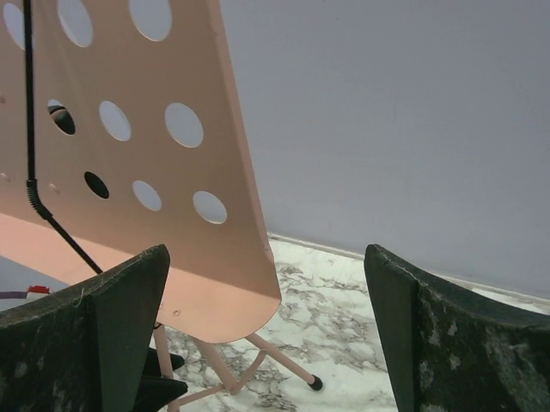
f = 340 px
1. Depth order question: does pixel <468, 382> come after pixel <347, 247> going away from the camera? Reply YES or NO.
NO
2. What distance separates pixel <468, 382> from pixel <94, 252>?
roughly 237mm
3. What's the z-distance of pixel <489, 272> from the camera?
roughly 611mm
